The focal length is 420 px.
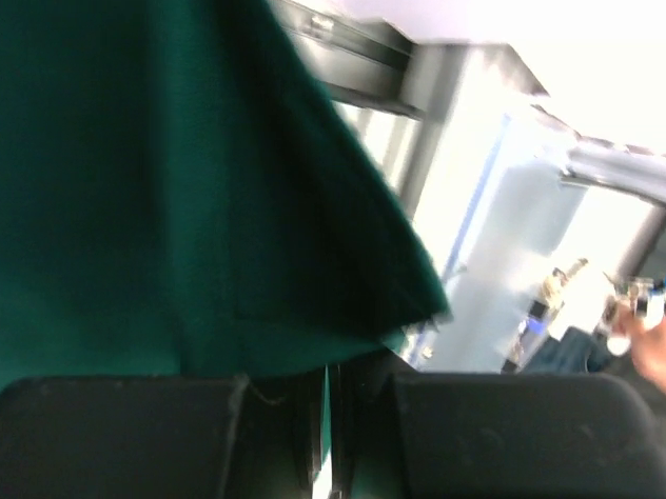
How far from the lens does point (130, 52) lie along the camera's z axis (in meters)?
0.104

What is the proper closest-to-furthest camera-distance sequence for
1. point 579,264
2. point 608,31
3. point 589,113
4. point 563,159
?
1. point 608,31
2. point 589,113
3. point 563,159
4. point 579,264

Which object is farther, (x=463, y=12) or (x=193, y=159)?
(x=463, y=12)

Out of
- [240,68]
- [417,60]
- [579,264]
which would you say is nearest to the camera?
[240,68]

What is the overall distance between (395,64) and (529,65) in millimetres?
65

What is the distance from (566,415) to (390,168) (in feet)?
0.573

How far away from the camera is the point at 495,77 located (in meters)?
0.201

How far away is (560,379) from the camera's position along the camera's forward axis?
0.032m

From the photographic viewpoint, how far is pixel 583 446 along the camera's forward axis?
3.0cm

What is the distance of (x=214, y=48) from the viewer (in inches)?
4.16

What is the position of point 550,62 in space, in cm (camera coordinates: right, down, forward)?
(9.8, -8.5, 18.6)

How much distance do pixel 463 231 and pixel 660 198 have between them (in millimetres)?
233

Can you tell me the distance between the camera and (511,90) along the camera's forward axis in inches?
8.68

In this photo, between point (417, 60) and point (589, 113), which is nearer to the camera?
point (417, 60)

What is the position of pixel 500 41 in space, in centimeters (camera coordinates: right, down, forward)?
(7.0, -8.8, 17.3)

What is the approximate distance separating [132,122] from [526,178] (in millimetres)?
288

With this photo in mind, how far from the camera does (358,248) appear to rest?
0.362 feet

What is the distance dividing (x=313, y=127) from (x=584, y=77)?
16.3 centimetres

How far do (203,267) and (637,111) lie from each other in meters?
0.264

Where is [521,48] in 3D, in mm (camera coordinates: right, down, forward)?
(81, -86, 177)

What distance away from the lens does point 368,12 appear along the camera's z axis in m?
0.163

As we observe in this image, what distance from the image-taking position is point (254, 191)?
11.9 centimetres

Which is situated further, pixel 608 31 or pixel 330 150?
pixel 608 31
